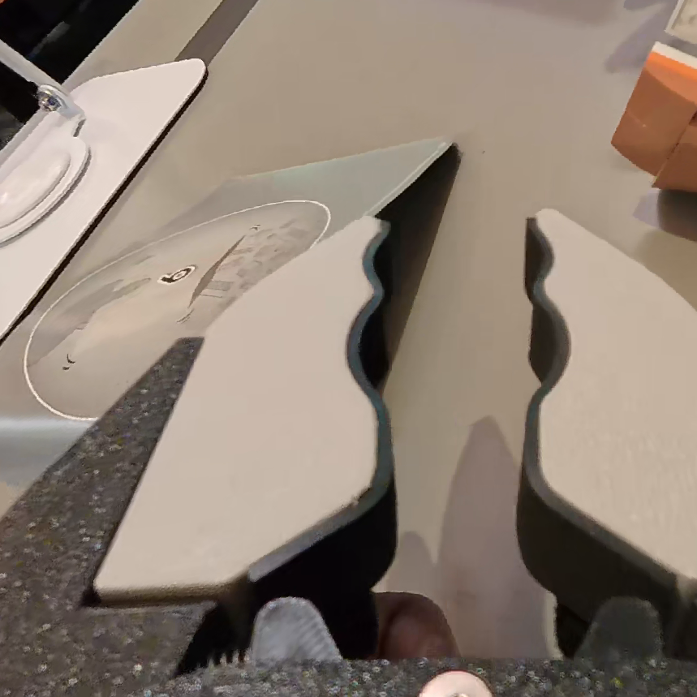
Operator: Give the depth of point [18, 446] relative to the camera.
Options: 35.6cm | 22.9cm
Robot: 22.9cm
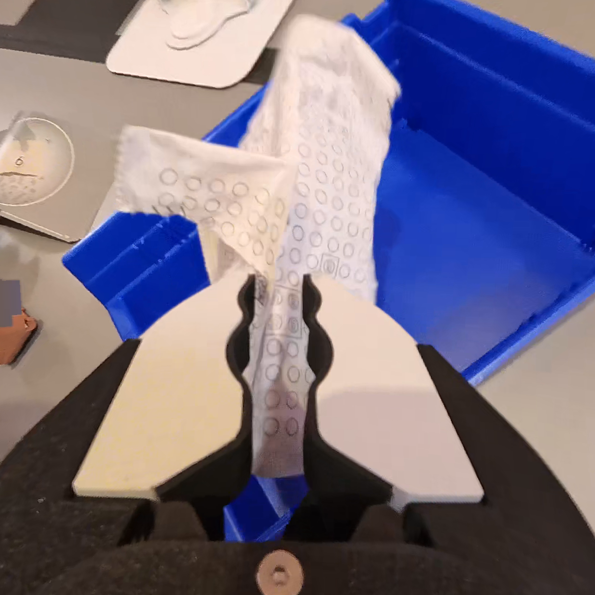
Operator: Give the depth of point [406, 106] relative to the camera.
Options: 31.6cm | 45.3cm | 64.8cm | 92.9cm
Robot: 31.6cm
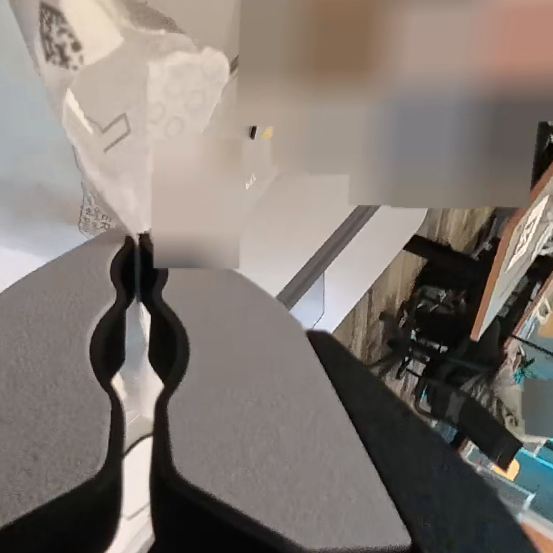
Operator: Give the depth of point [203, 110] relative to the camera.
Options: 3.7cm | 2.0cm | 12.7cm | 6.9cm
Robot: 12.7cm
